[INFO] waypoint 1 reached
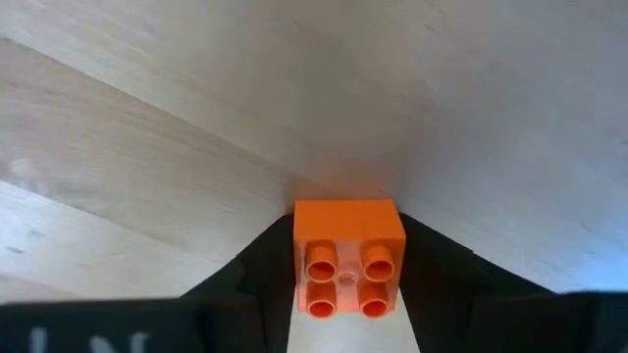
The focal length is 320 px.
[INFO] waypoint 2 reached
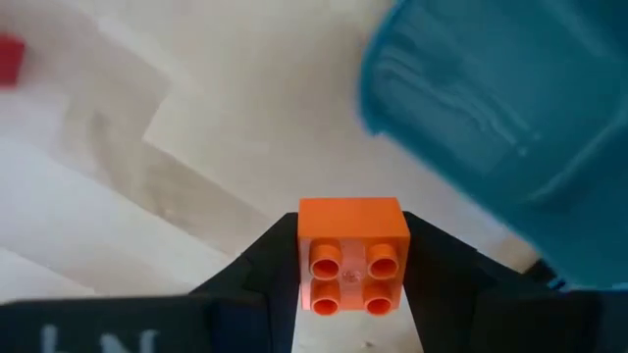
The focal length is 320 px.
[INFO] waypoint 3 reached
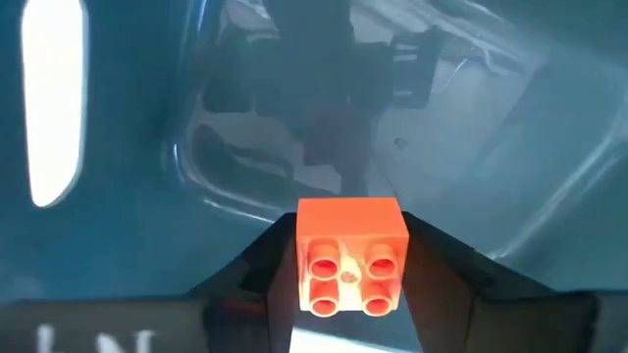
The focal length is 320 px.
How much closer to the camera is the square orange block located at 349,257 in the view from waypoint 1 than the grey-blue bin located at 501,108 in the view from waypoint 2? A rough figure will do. 5 inches.
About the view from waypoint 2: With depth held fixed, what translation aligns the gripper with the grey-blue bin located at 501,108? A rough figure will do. Right 5 inches, up 1 inch.
